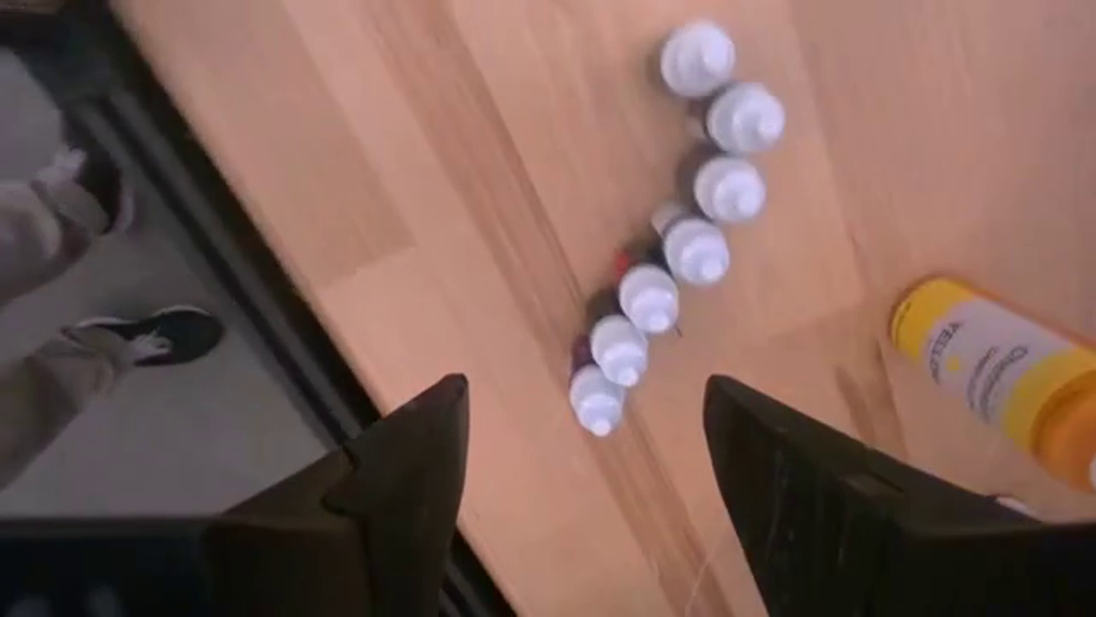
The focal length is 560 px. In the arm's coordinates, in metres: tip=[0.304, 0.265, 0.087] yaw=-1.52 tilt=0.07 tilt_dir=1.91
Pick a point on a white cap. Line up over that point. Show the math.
White cap: pixel (648, 290)
Where the gripper would land: (594, 262)
Gap right in the image ≈ 0.015 m
Gap up in the image ≈ 0.002 m
Image right, in the arm's axes = (cos(yaw), sin(yaw)) = (cos(-1.52), sin(-1.52)) = (0.051, -0.999)
Image up, in the arm's axes = (-sin(yaw), cos(yaw)) = (0.999, 0.051)
Move = gap right × image right + gap up × image up = 0.015 × (0.051, -0.999) + 0.002 × (0.999, 0.051) = (0.003, -0.015) m
Goal = tip + move = (0.304, 0.265) + (0.003, -0.015) = (0.307, 0.250) m
Distance to move = √(0.003² + (-0.015)²) = 0.015 m
Lined up before moving (within 0.02 m)? 0.015 < 0.02, so yes
